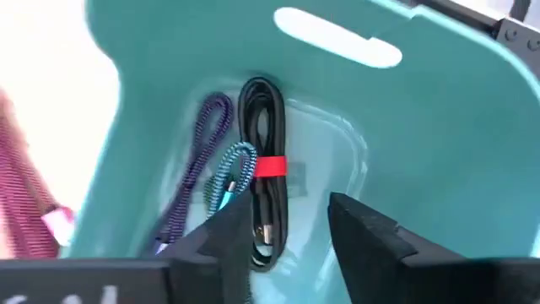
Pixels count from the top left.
(1) How far in front of the tool tip does the teal bin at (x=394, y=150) sit along the gripper's pointing direction, ignoring sideways offset?
Solution: 0.088 m
(2) In image terms, is the teal bin left of the end effector? Answer yes or no.
Solution: no
